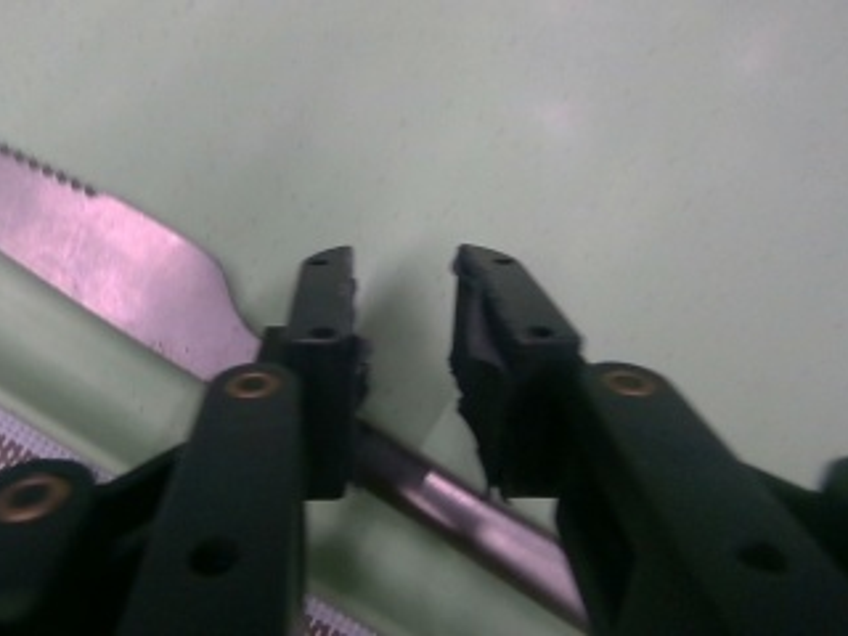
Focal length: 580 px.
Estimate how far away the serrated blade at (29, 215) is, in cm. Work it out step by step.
Physical size ≈ 1.9 cm
Edges: (7, 252), (56, 174)
Size in the image = √((56 - 7)² + (252 - 174)²) = 92 px
Depth = focal length · physical size / size in the image = 580 · 1.9 / 92 = 12.0 cm
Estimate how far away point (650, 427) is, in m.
0.066
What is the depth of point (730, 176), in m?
0.131
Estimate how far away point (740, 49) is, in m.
0.136
